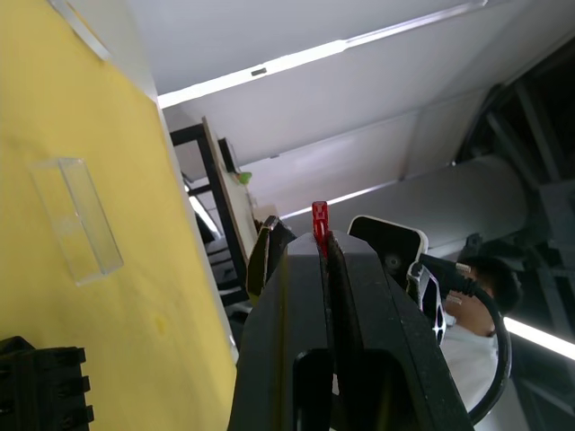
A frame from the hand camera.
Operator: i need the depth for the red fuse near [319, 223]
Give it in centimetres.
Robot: 10.1 centimetres
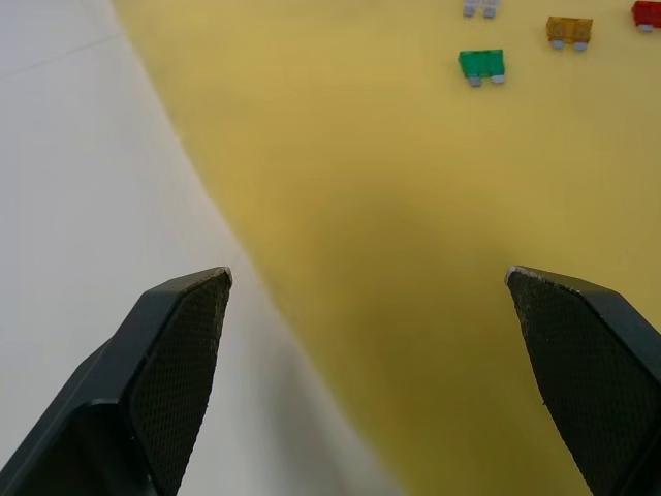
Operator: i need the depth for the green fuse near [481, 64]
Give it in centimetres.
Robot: 17.9 centimetres
